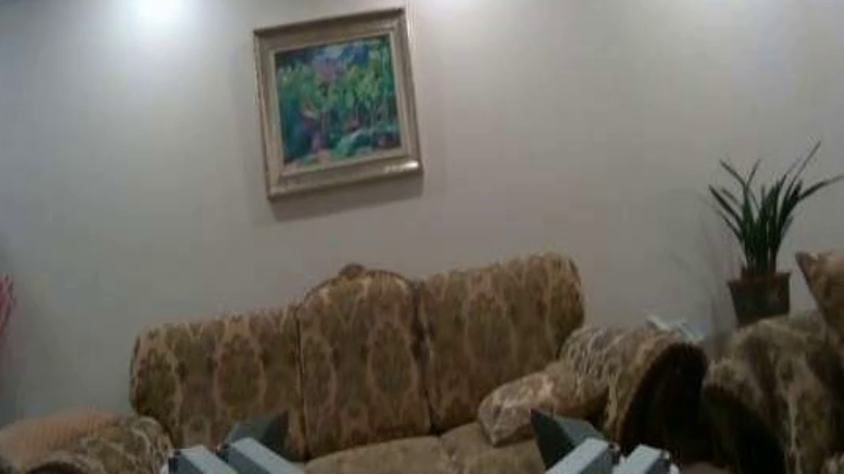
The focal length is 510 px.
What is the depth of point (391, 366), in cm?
225.4
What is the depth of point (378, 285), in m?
2.366
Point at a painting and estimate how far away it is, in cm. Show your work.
Position in the image: (336, 85)
Edge pixels: (262, 110), (412, 94)
Size in pixels = sqrt((412 - 262)^2 + (110 - 94)^2) = 151 px
True size ≈ 77.6 cm
Distance from the camera = focal length * true size / size in pixels = 510 * 77.6 / 151 = 262.1 cm
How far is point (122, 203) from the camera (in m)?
2.572
